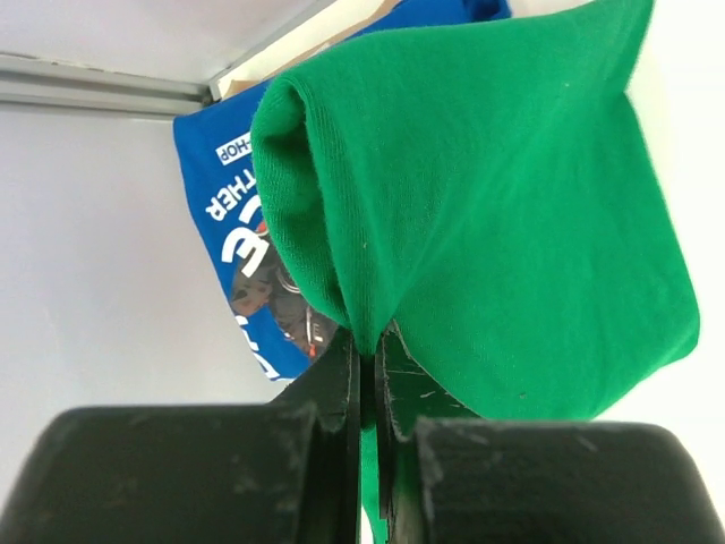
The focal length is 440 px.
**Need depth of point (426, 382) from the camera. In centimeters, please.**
9.0 centimeters

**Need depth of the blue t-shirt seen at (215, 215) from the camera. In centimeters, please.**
31.2 centimeters

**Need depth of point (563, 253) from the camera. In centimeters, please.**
22.7 centimeters

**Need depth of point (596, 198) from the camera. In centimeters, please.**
23.7 centimeters

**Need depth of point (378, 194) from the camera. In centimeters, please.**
11.9 centimeters

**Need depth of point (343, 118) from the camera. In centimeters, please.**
10.8 centimeters

